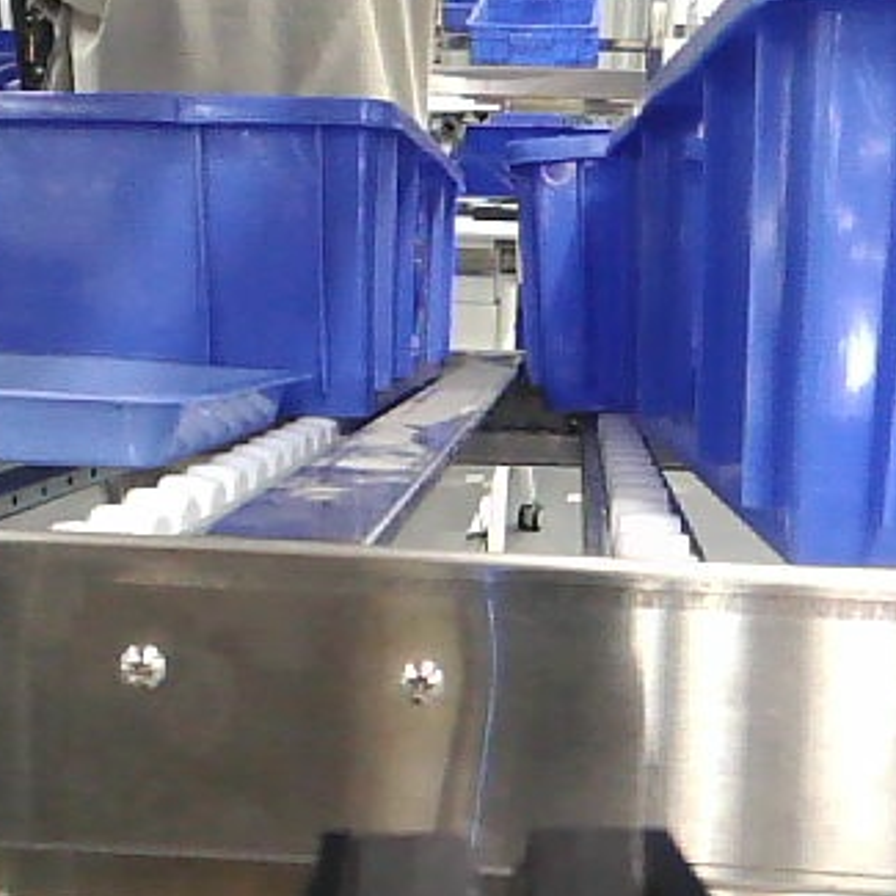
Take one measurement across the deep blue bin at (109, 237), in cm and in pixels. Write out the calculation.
Actual size ≈ 13.5 cm
Opposite edges: (106, 353), (114, 94)
Size in pixels = √((114 - 106)² + (353 - 94)²) = 259 px
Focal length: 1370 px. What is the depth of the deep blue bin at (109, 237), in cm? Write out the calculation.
Depth = focal length × actual size / size in pixels = 1370 × 13.5 / 259 = 71.4 cm
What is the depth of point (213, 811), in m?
0.290
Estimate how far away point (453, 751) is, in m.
0.282
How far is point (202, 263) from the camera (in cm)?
73.7
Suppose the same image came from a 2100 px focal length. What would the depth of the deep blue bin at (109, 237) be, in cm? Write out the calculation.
Depth = focal length × actual size / size in pixels = 2100 × 13.5 / 259 = 109.5 cm
